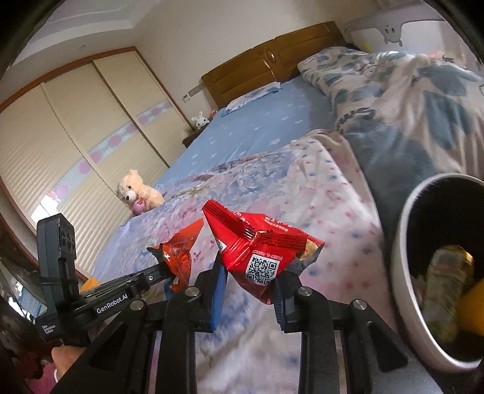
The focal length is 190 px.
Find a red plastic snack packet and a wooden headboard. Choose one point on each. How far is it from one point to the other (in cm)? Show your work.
Red plastic snack packet: pixel (257, 246), depth ~ 9.9 cm
Wooden headboard: pixel (273, 60), depth ~ 158.0 cm
Offset across the image ~ 167.5 cm
Depth offset = 158.0 - 9.9 = 148.1 cm
Total distance = sqrt(offset across the image**2 + depth offset**2) = sqrt(167.5**2 + 148.1**2) = 223.6 cm
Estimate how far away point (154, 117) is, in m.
1.912
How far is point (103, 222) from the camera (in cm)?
123.0
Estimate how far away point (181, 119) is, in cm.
234.6
